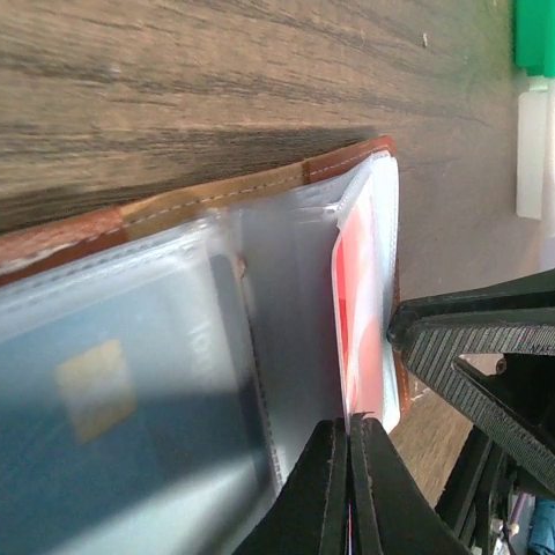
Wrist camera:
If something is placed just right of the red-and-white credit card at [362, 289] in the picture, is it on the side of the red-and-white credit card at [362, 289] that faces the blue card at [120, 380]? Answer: No
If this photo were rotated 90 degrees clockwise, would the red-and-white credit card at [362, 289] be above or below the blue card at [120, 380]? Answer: Below
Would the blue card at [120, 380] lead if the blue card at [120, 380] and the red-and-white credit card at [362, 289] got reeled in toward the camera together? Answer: Yes
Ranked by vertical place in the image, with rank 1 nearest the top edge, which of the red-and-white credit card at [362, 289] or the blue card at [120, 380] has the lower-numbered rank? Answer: The red-and-white credit card
